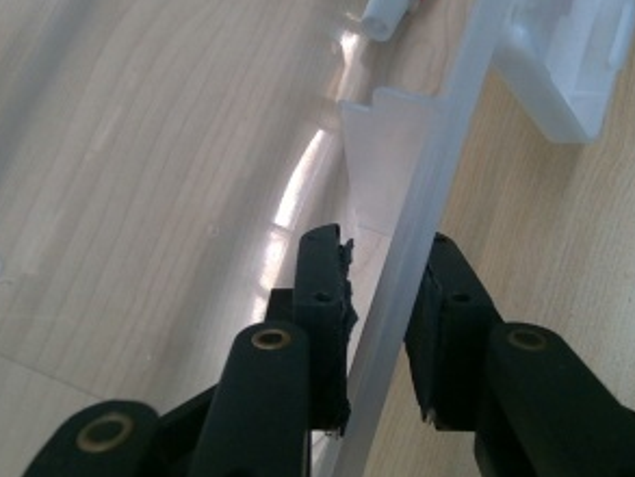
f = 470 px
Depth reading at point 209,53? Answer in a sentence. Point 209,53 appears at a camera distance of 19.6 cm.
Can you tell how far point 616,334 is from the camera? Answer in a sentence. The camera sees point 616,334 at a depth of 15.9 cm.
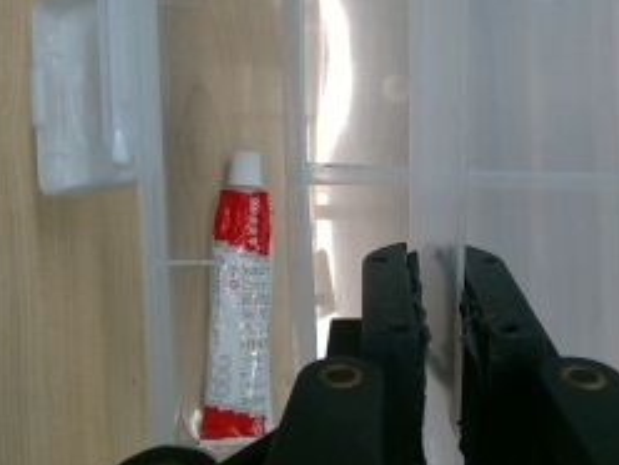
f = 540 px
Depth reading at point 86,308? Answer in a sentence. Point 86,308 appears at a camera distance of 24.7 cm.
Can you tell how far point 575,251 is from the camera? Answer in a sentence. The camera sees point 575,251 at a depth of 17.3 cm.
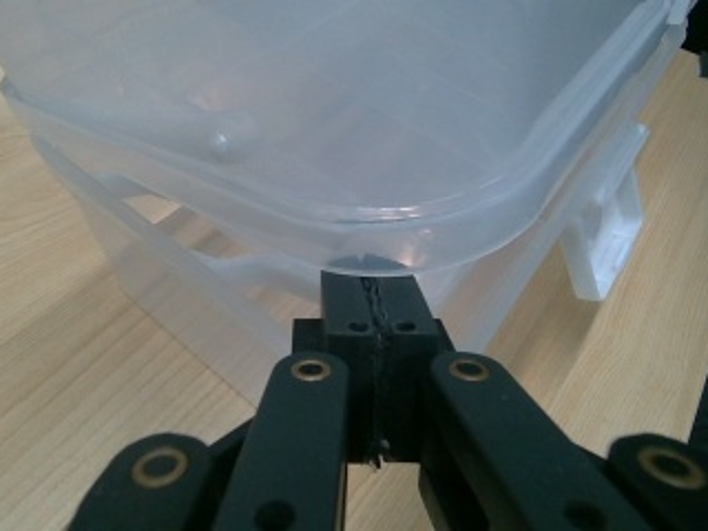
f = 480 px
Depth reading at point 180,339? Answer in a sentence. Point 180,339 appears at a camera distance of 23.4 cm.
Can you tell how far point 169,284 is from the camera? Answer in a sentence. The camera sees point 169,284 at a depth of 21.0 cm.
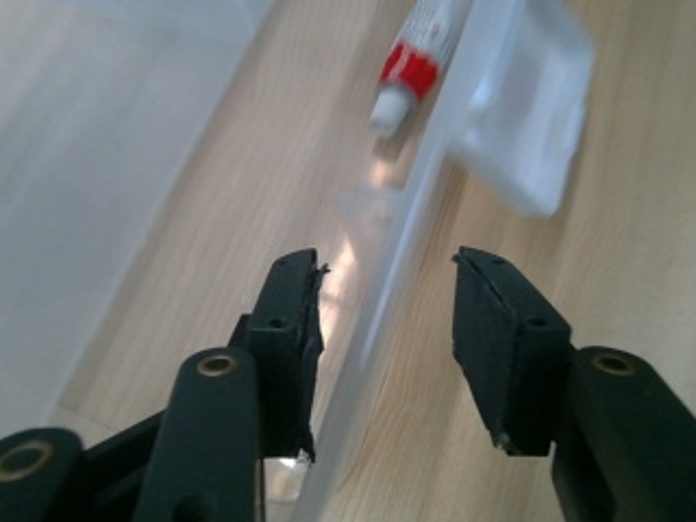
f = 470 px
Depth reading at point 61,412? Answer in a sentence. Point 61,412 appears at a camera distance of 20.8 cm.
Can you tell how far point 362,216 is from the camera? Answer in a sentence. The camera sees point 362,216 at a depth of 21.8 cm.
